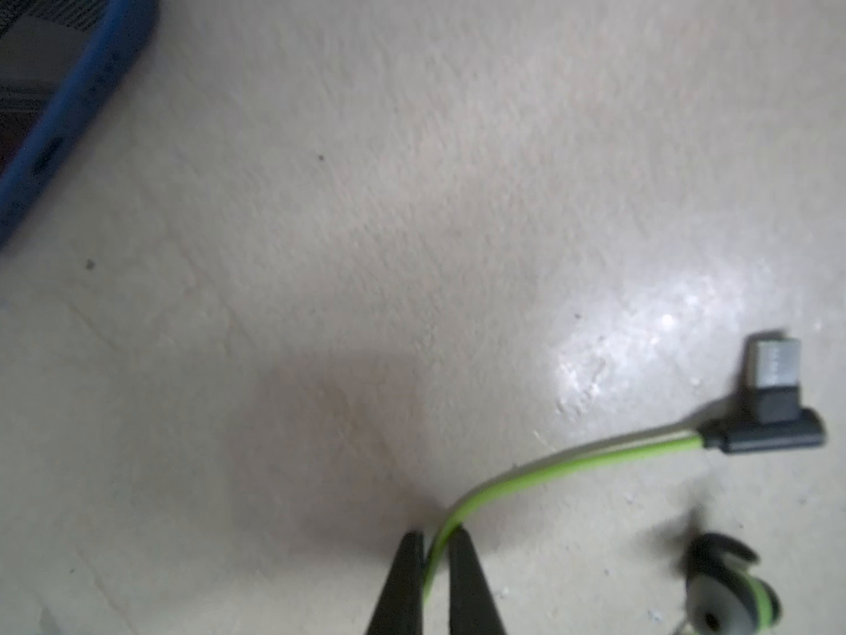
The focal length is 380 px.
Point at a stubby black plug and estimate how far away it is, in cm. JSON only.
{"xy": [773, 423], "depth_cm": 8.0}
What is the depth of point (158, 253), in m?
0.079
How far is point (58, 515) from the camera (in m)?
0.105
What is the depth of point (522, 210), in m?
0.072
